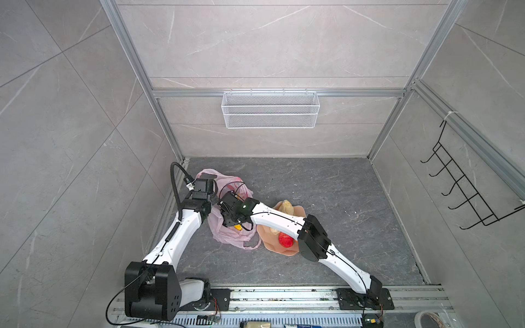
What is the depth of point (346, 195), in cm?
106.1
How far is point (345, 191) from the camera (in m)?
1.078
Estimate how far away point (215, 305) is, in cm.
72.9
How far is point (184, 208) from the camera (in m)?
0.581
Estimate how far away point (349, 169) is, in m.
1.182
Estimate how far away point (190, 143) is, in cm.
119.4
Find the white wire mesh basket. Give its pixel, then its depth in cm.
(239, 112), 102.3 cm
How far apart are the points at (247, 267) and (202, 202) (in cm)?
39.4
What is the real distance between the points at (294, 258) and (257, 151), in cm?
66.2
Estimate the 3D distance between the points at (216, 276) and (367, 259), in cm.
63.1
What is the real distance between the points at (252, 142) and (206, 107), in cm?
31.6
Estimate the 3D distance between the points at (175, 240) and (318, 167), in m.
0.911
